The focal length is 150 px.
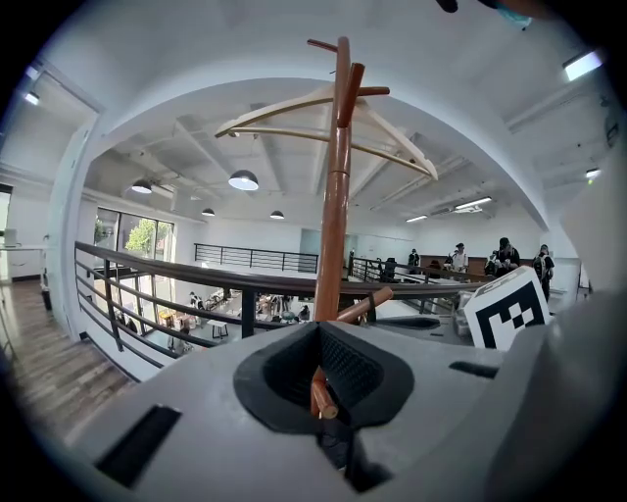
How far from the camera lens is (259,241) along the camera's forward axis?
215.97 inches

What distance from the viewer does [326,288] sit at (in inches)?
6.94

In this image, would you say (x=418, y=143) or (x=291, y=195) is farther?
(x=291, y=195)

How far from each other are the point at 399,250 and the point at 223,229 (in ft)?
23.089

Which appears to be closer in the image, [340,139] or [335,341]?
[335,341]

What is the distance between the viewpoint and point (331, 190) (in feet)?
0.582

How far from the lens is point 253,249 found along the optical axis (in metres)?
5.494

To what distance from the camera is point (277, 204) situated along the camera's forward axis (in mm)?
5253

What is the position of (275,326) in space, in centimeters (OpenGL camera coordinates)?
(-19.1, -37.9, -66.6)

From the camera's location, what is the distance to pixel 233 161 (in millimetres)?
3233

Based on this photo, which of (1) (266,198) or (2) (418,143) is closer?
(2) (418,143)

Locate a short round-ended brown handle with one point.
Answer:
(323, 395)

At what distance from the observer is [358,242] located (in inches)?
219.27

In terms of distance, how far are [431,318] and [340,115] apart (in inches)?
12.08

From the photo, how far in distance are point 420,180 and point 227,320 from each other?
183.40 inches

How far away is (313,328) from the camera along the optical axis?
0.098 meters

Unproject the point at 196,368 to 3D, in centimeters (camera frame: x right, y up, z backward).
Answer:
(-5.1, -5.2, -4.4)

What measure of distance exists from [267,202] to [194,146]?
302.7 cm
